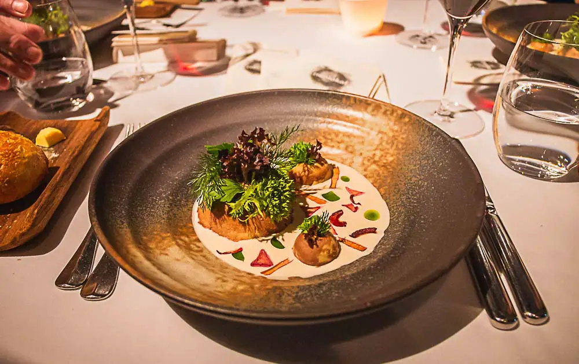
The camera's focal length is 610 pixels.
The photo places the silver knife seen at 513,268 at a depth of 40.7 centimeters.
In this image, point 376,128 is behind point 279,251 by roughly 10.5 centimeters.
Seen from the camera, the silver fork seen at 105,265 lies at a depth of 42.1 centimeters.
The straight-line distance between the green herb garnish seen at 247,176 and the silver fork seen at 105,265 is 11.8 centimeters.
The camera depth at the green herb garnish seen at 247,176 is 44.8 centimeters.
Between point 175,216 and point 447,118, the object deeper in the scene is point 447,118.
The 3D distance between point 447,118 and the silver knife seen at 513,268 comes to 23.5 centimeters.
